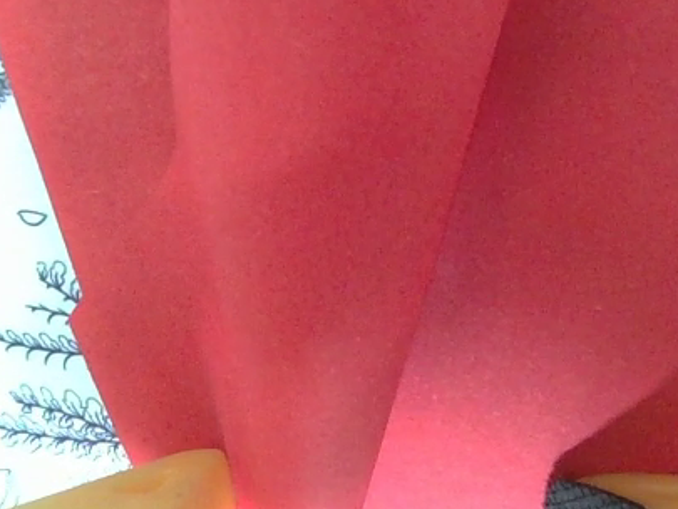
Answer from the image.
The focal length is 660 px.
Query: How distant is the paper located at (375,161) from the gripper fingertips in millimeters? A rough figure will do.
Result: ~50 mm
